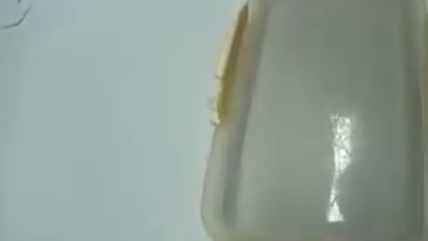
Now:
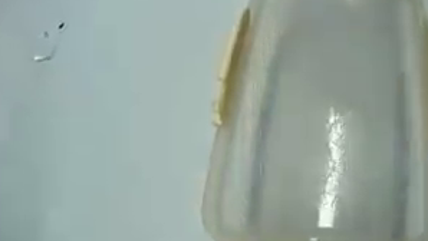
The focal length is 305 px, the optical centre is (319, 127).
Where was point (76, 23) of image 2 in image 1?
out of view
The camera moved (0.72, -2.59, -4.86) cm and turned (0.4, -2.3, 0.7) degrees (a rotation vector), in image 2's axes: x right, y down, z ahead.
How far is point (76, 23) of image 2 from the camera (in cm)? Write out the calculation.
Match in image 1: out of view, so can't triangulate
Depth ≈ 30.6 cm
